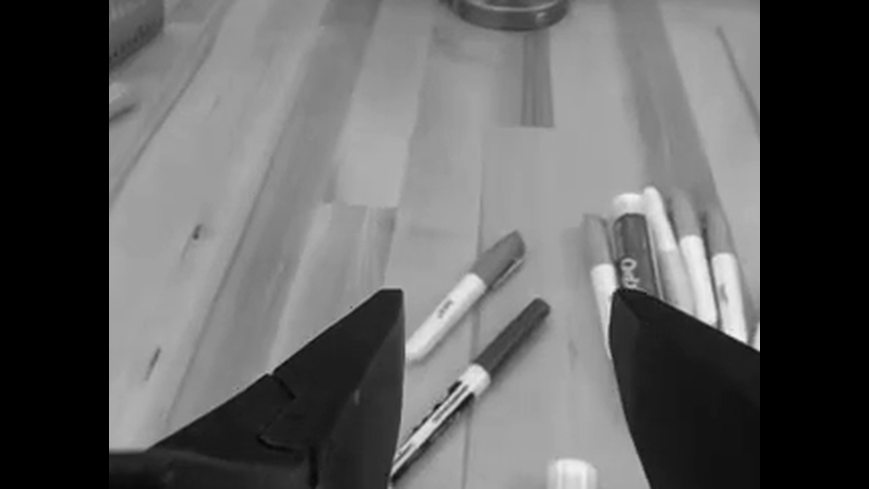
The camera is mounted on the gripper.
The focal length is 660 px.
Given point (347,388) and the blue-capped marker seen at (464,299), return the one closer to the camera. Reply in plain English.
That would be point (347,388).
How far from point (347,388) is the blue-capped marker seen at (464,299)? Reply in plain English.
It comes to 9.1 inches.
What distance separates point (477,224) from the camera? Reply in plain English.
Its depth is about 13.7 inches.
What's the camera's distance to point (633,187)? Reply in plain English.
About 14.4 inches from the camera.
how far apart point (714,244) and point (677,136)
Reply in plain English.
They're about 4.0 inches apart.
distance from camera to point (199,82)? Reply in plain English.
That's 17.4 inches.
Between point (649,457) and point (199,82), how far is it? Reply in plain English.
Looks like 16.6 inches.
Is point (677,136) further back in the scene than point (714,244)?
yes
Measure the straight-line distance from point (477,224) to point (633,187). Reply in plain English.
3.7 inches or so.
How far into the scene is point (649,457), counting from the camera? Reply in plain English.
It's about 3.6 inches away.
